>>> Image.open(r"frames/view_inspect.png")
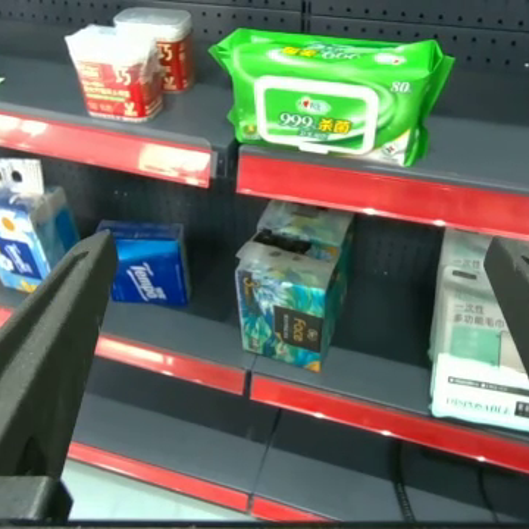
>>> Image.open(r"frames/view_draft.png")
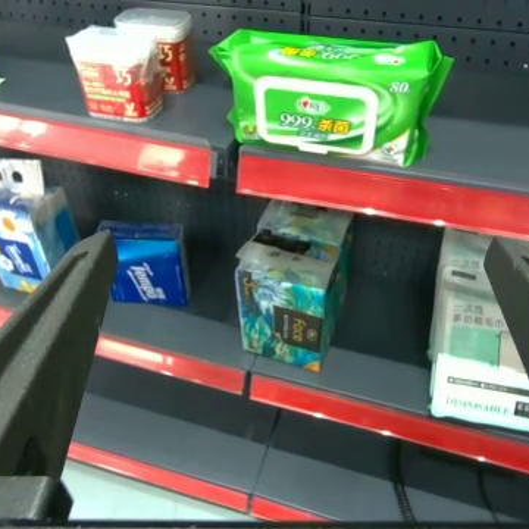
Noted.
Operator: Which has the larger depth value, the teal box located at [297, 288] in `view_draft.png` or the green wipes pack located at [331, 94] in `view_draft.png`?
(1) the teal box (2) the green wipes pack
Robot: 1
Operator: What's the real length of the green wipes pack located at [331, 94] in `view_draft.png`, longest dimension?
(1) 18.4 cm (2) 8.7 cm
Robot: 1
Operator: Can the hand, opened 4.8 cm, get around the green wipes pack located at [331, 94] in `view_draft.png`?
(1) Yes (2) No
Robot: 2
